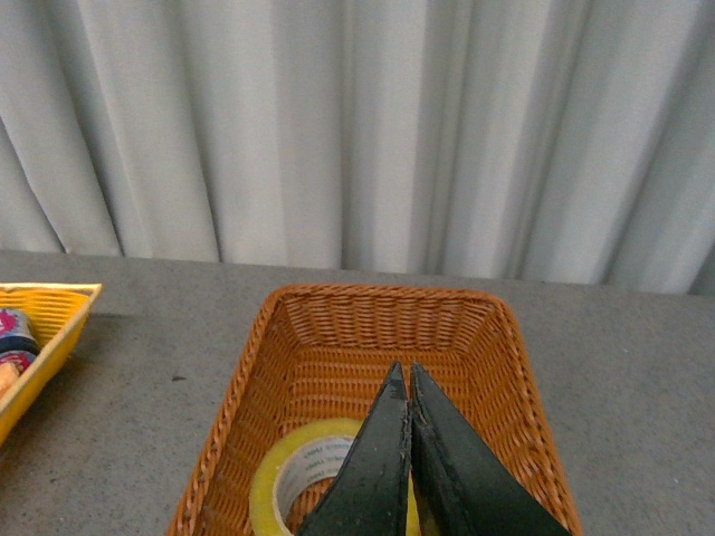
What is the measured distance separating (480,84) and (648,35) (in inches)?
6.40

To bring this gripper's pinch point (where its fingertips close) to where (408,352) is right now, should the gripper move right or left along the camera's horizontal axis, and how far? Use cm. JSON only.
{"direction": "right", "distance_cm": 4.4}

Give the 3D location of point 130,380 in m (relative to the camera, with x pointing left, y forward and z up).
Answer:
(0.227, 0.441, -0.107)

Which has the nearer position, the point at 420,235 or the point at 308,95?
the point at 308,95

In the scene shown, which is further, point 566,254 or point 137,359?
point 566,254

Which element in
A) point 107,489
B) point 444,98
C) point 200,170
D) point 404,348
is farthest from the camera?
point 200,170

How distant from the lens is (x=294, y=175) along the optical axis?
0.53m

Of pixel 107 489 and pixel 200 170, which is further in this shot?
pixel 200 170

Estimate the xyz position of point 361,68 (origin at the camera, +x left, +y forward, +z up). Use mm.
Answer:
(-4, 481, 223)

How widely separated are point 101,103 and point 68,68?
0.05m

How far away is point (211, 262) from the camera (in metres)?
0.62

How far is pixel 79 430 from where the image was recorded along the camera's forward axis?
39.1cm

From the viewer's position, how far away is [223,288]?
1.876 ft

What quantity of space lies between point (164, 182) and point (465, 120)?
1.223 ft

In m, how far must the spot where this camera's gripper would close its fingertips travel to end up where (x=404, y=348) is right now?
0.37

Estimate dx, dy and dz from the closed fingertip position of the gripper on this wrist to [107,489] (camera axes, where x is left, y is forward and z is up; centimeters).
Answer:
(20.5, 24.6, -14.8)

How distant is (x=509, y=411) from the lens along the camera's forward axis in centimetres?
35.5

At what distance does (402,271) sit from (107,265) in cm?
40.9

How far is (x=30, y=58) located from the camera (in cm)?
47.2

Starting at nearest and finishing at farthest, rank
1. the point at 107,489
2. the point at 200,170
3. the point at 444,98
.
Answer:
the point at 107,489, the point at 444,98, the point at 200,170

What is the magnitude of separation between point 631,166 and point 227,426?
50.2cm

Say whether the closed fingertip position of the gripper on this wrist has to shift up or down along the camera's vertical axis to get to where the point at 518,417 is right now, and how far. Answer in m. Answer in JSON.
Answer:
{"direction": "down", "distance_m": 0.088}

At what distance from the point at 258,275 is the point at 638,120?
48.2 centimetres

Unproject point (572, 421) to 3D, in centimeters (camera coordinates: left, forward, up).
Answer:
(-19.6, 40.4, -13.6)

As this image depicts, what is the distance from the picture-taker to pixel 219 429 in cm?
31.6

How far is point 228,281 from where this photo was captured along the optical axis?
22.99 inches

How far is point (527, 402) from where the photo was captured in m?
0.34
